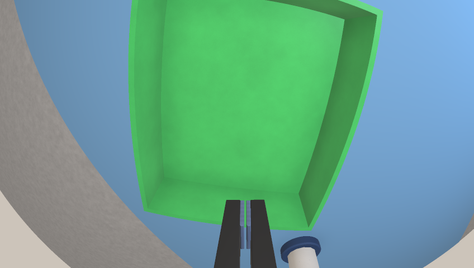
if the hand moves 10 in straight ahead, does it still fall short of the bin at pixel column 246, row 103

No

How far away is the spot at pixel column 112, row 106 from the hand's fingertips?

11.1 in

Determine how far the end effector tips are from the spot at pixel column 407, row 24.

13.3 in

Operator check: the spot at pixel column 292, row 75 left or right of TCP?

Right

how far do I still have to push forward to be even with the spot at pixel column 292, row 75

7.6 in

